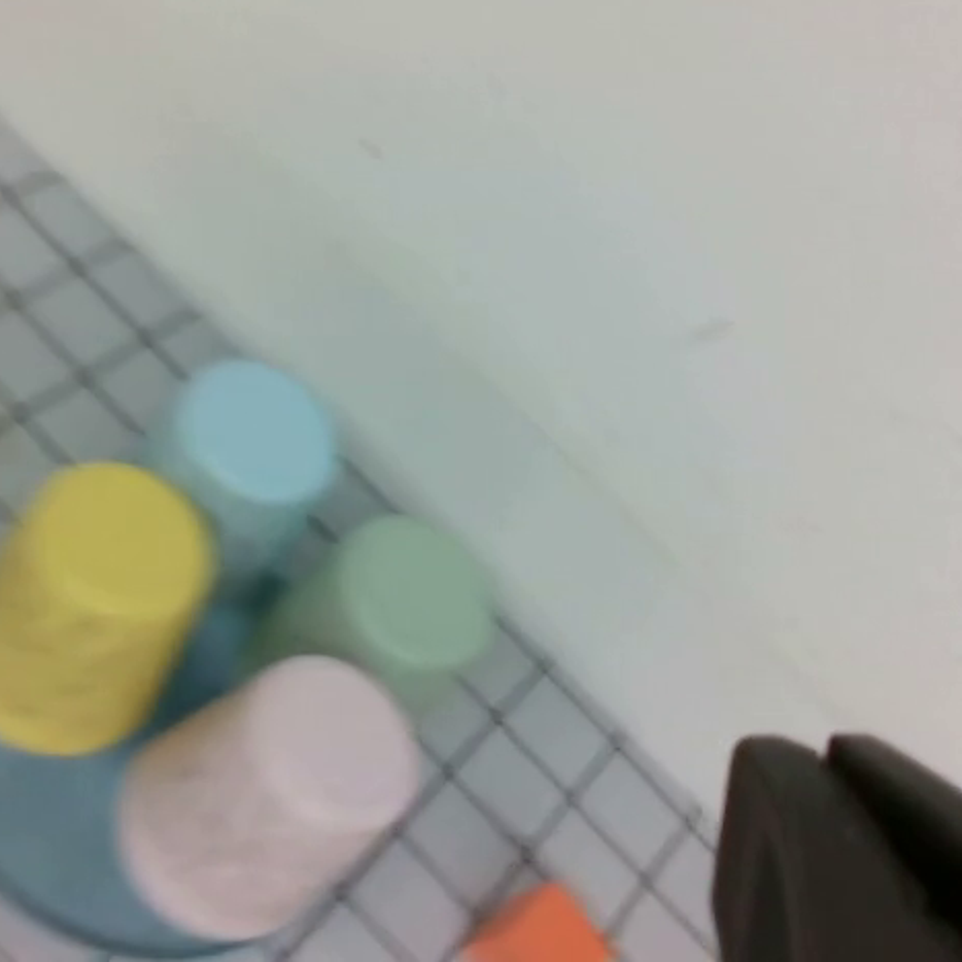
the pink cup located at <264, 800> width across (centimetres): 6.9
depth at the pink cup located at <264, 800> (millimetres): 375
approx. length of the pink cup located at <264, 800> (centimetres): 11.0
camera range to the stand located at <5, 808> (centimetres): 47.9
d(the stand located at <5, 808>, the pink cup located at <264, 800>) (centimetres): 14.9
